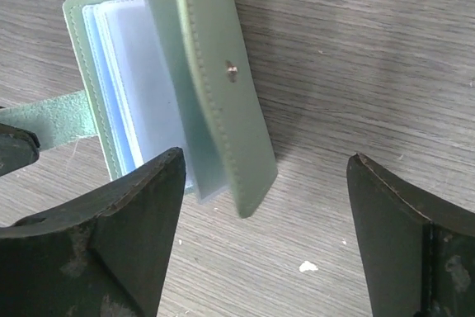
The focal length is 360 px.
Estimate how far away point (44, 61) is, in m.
0.240
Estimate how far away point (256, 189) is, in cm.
15.3
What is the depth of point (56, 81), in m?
0.239
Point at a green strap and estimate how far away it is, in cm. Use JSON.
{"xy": [58, 118], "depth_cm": 15.2}
